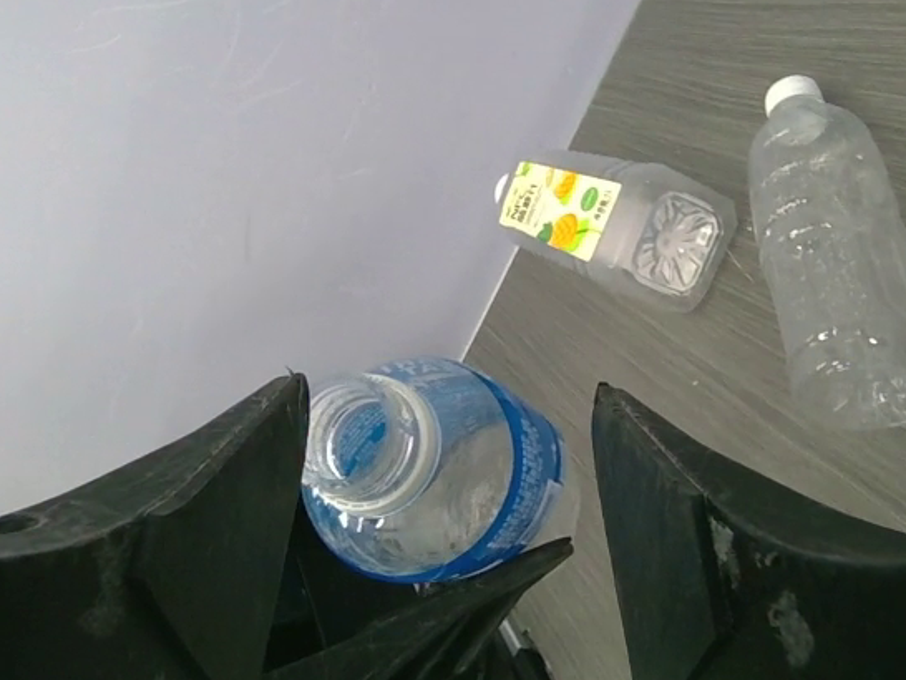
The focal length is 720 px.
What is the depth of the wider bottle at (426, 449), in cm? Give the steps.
Actual size ≈ 5.9 cm
Opposite edges: (403, 361), (460, 575)
Size in the image = √((460 − 403)² + (575 − 361)²) = 221 px
Depth = focal length × actual size ÷ size in the image = 720 × 5.9 ÷ 221 = 19.2 cm
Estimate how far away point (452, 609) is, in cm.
23.0
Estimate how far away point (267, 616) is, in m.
0.123
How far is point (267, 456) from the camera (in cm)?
12.2
